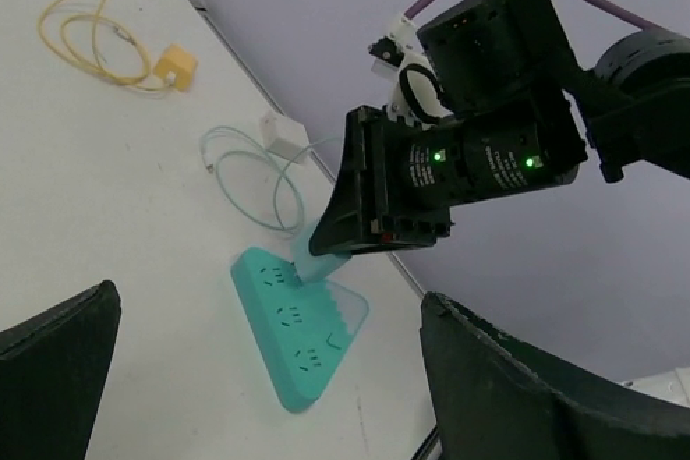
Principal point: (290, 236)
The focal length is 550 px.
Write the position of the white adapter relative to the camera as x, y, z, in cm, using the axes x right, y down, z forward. -0.7, -12.8, 69.4
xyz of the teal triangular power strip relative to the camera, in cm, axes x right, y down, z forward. 1.5, 7.8, 48.7
